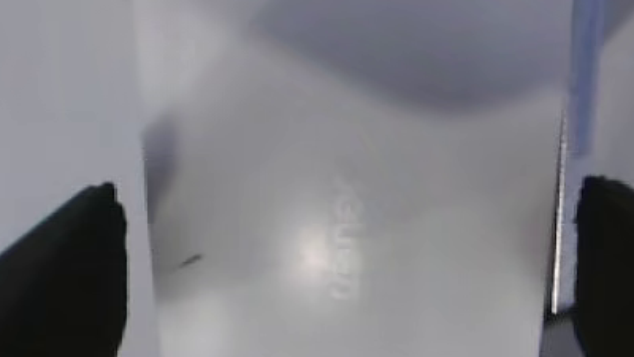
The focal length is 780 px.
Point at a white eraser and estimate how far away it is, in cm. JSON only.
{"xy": [352, 83], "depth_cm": 11.2}
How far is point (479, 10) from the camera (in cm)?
10.9
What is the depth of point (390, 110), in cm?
11.3
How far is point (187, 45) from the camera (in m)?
0.111
